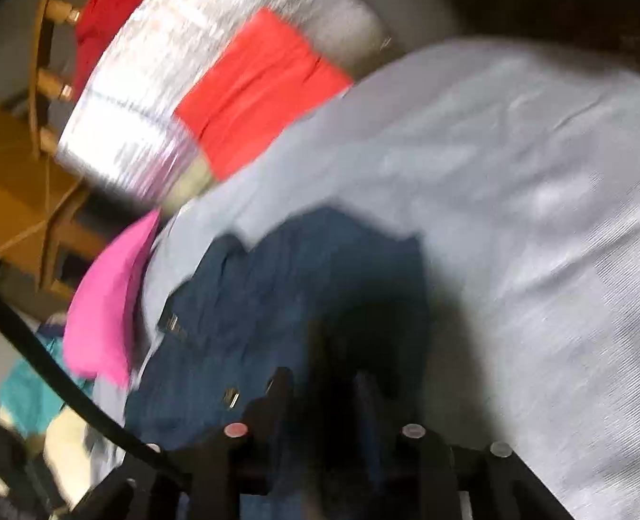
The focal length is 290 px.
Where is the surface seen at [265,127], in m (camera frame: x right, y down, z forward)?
(-0.118, -0.298, 0.594)

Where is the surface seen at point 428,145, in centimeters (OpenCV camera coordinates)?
(9.8, -10.8, 24.1)

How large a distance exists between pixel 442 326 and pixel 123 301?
0.59 m

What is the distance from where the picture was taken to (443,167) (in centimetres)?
21.6

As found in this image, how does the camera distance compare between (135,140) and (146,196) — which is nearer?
(135,140)

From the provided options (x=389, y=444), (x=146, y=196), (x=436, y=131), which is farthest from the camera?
(x=146, y=196)

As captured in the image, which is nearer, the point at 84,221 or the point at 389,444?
the point at 389,444

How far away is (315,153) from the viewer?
39.5 centimetres

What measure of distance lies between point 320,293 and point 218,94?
682 mm

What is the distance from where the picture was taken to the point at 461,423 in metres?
0.12

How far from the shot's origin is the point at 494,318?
0.14 meters

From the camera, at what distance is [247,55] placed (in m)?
0.57

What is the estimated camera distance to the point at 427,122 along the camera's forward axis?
0.26m

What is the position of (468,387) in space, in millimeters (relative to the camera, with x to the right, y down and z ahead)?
(78, 64, 126)

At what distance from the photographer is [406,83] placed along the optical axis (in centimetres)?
34.6

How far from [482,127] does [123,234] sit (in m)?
0.71

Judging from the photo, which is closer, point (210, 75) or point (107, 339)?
point (107, 339)

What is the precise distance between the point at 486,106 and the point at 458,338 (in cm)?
22.3

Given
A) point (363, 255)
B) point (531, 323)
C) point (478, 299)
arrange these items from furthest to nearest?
point (363, 255) → point (478, 299) → point (531, 323)

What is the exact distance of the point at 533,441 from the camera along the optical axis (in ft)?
0.29

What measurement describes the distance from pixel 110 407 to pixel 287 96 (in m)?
0.87

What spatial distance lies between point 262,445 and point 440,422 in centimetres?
10.2

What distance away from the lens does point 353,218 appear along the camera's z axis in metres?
0.20
